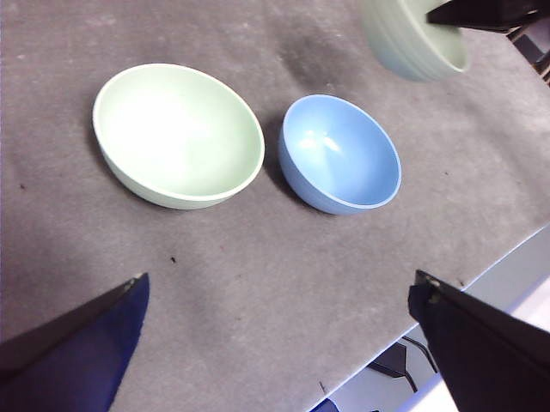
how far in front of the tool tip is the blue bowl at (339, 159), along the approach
32.2 cm

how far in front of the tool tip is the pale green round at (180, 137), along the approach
25.8 cm

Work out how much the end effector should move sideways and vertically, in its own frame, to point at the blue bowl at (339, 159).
Right by 6.6 cm, down by 3.3 cm

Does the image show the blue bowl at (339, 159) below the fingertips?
No

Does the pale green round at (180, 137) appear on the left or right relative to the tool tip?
Left

